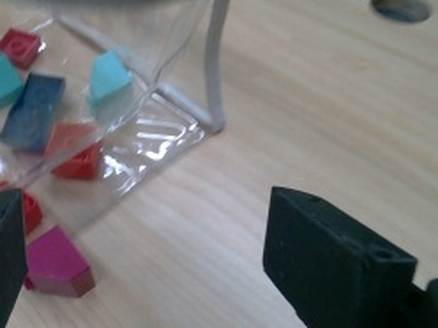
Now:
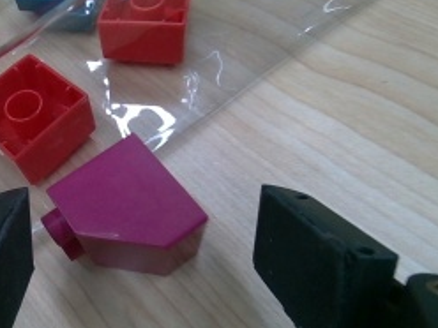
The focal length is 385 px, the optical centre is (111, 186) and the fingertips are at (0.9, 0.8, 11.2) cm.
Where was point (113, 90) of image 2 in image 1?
[56, 193]
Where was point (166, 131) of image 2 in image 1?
[84, 217]
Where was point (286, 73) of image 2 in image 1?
[153, 183]
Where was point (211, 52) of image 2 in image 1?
[113, 169]
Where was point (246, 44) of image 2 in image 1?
[132, 165]
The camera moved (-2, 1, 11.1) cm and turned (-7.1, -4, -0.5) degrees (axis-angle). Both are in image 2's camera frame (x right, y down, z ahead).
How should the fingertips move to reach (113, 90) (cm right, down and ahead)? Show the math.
In image 1: (56, 193)
Lens distortion: small
Without the rotation = (56, 193) rotated by (7.1, 4, 0.5) degrees = (83, 145)
Disparity in y = 145 - 90 = 55 px
Pixels from centre = 145 - 186 = -41 px
Depth = (focal length · move down - pixels from centre · move ahead) / disparity = (385 · 1 - (-41) · 11.1) / 55 = (385 - (-455.1)) / 55 = 840.1 / 55 = 15.3 cm
Right of the camera = (x - centre x) · depth / focal length = (113 - 111) · 15.3 / 385 = 0.1 cm
Down from the camera = (y - centre y) · depth / focal length = (90 - 186) · 15.3 / 385 = -3.8 cm
Offset = (right, down, depth) - fingertips = (0.1, -3.8, 15.3) - (0.9, 0.8, 11.2) = (-0.8, -4.6, 4.1) cm
Between the fingers? no
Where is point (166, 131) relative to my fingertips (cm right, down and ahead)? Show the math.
In image 1: (84, 217)
Lens distortion: small
Without the rotation = (84, 217) rotated by (7.1, 4, 0.5) degrees = (111, 169)
Disparity in x = 111 - 166 = -55 px
Pixels from centre = 111 - 111 = 0 px
Depth = (focal length · move right - pixels from centre · move ahead) / disparity = (385 · (-2) - 0 · 11.1) / (-55) = (-770 - 0) / (-55) = -770 / (-55) = 14.0 cm
Right of the camera = (x - centre x) · depth / focal length = (166 - 111) · 14.0 / 385 = 2.0 cm
Down from the camera = (y - centre y) · depth / focal length = (131 - 186) · 14.0 / 385 = -2.0 cm
Offset = (right, down, depth) - fingertips = (2.0, -2.0, 14.0) - (0.9, 0.8, 11.2) = (1.1, -2.8, 2.8) cm
Between the fingers? no
